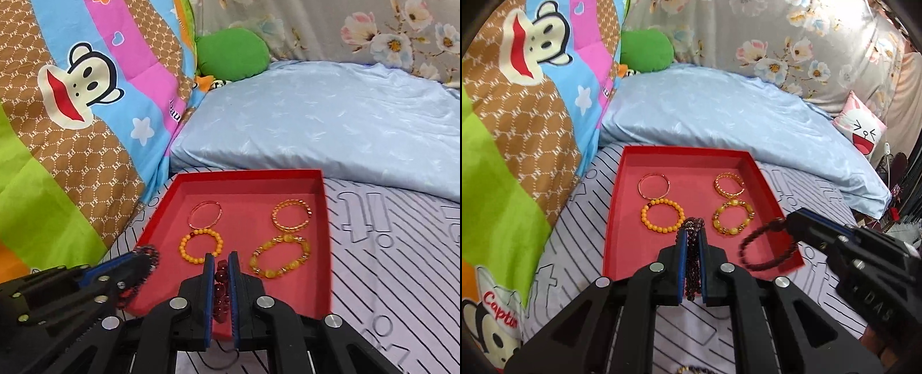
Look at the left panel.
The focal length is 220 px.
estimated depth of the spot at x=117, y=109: 0.39 m
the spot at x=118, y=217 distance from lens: 0.37 m
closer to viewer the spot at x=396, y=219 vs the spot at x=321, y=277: the spot at x=321, y=277
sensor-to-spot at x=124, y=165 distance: 0.38 m
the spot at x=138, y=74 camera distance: 0.46 m
